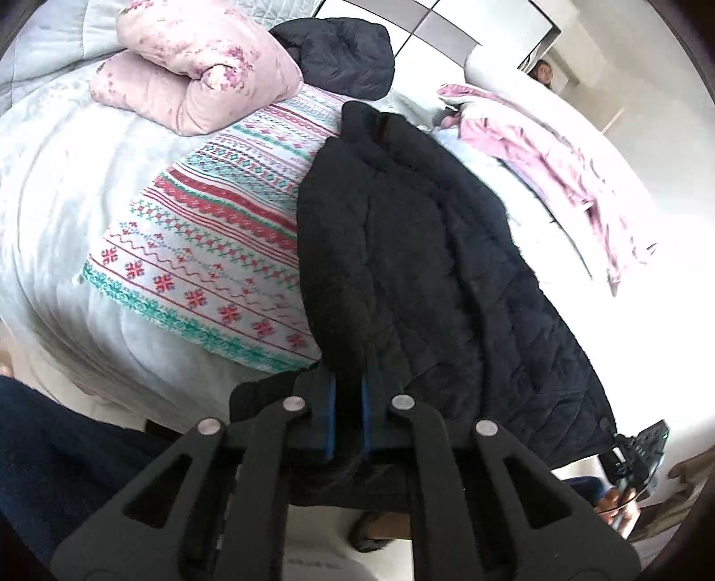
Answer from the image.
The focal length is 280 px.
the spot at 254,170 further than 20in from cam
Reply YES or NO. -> NO
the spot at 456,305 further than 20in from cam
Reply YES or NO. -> NO
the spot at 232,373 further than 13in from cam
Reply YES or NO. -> NO
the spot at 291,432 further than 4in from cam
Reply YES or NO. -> NO
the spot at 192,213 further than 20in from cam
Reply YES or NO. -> NO
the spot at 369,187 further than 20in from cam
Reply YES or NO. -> NO
